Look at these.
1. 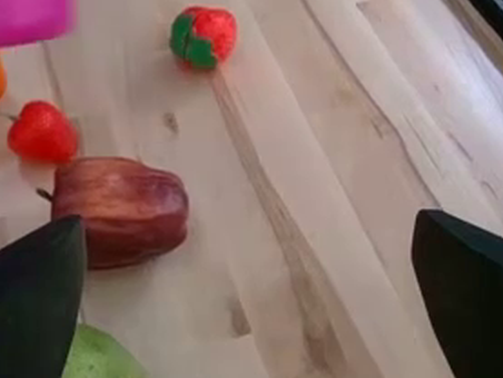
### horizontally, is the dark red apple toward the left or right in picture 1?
Left

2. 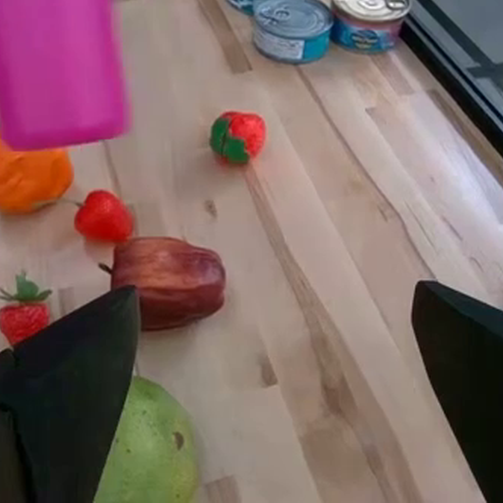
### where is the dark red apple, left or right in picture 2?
Left

